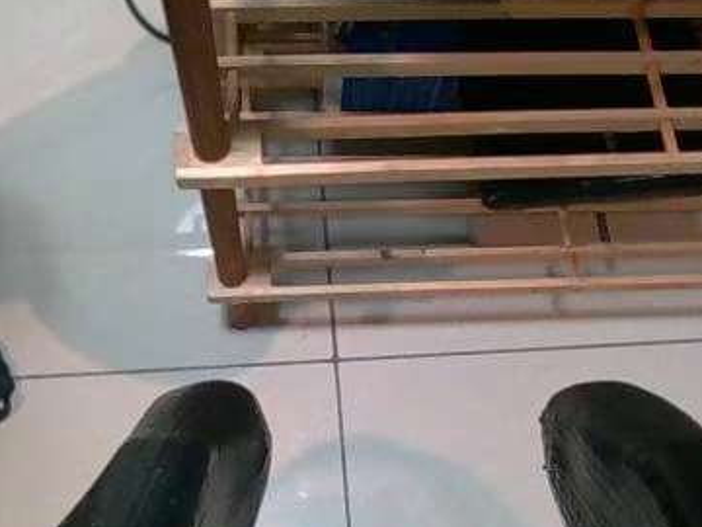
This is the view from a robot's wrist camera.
Prompt: Which is the far one, point (291,248) or point (242,153)?
Response: point (291,248)

Prompt: Which is the far one, point (112,299) or point (585,508)?
Response: point (112,299)

Prompt: How far is point (498,332) from me, looking through this camera?
Response: 752 mm

Prompt: What's the length of the vector from point (320,486) to point (330,475)?
Response: 13 mm

Prompt: In this picture, how far from the camera is point (330,475)?
Response: 691 mm

